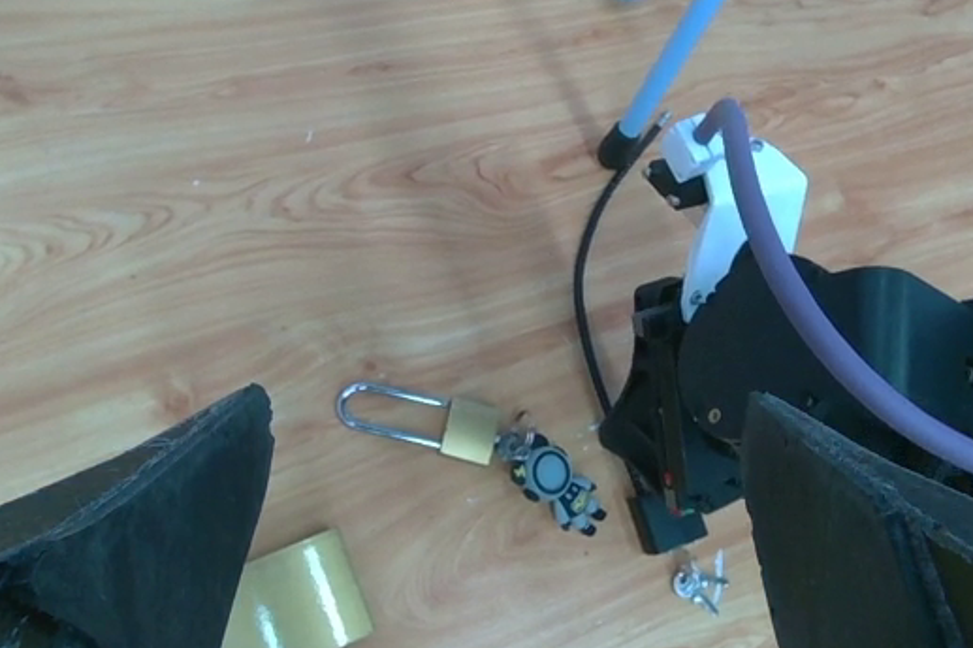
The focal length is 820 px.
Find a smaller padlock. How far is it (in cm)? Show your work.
Position in the image: (465, 443)
Edges: (341, 393), (498, 438)
Size in the image = √((498 − 341)² + (438 − 393)²) = 163 px
Actual size ≈ 8.2 cm
Depth = focal length × actual size ÷ size in the image = 820 × 8.2 ÷ 163 = 41.3 cm
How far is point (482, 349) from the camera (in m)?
0.436
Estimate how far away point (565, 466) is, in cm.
41.2
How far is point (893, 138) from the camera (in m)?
0.583
